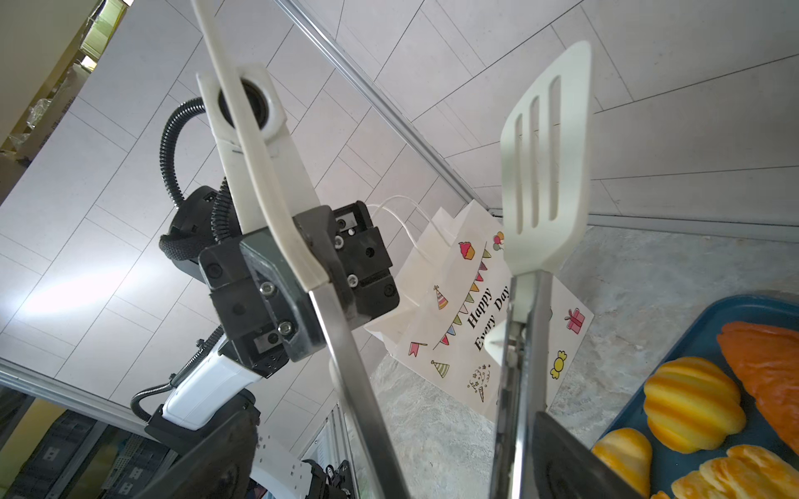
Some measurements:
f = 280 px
In order to align with the teal tray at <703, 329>, should the arm translate left or right? Right
What is the fingertip distance to the golden roll at <692, 404>? No need to be exact. ~354 mm
If we only count the gripper's forward direction, how far is the teal tray from the fingertips? No need to be exact. ~195 mm
